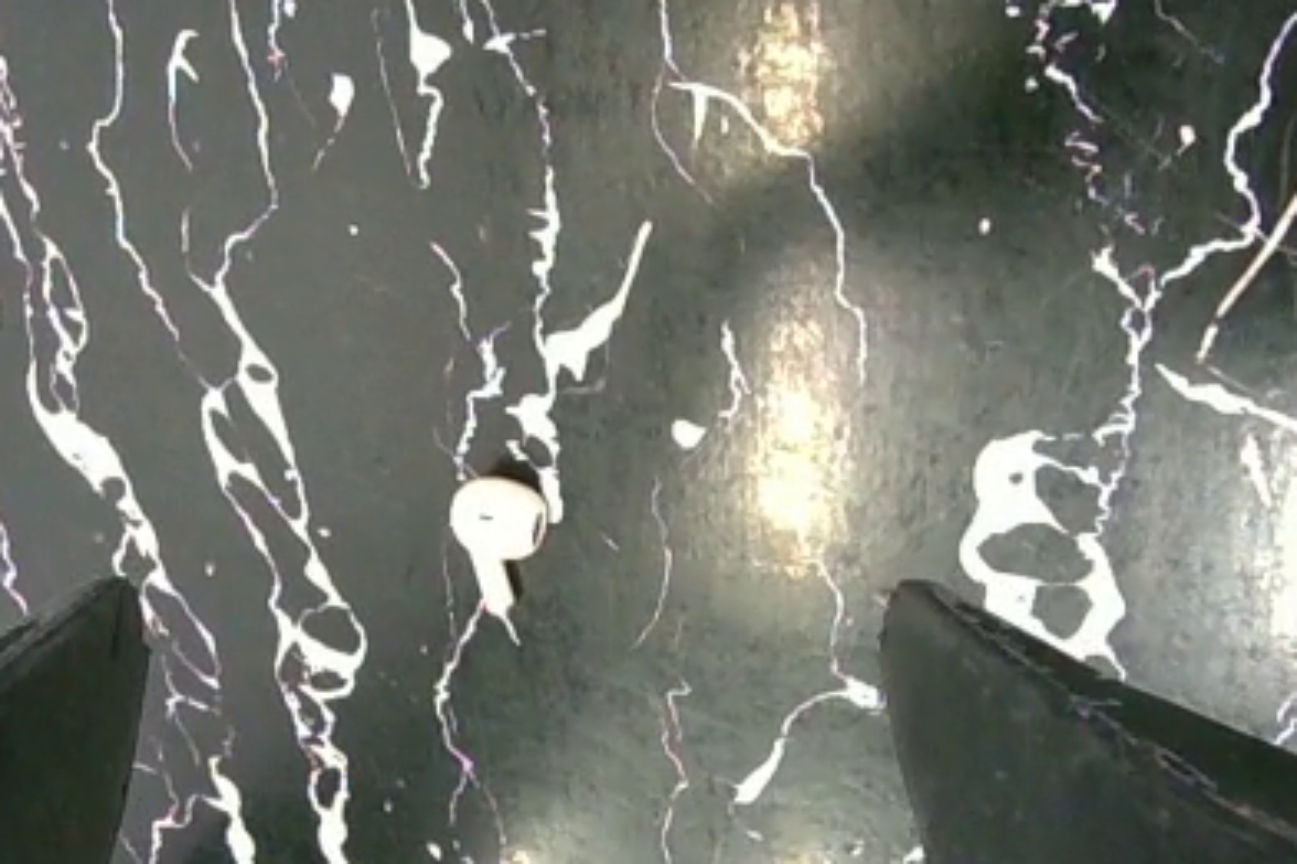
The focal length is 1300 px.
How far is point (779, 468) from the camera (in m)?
0.230
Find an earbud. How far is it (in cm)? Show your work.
Position in the image: (494, 518)
Opposite edges: (452, 523), (528, 557)
Size in the image = sqrt((528 - 452)^2 + (557 - 523)^2) = 83 px
True size: about 1.6 cm
Distance = focal length * true size / size in the image = 1300 * 1.6 / 83 = 25.1 cm
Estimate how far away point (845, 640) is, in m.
0.236
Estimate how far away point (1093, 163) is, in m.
0.188
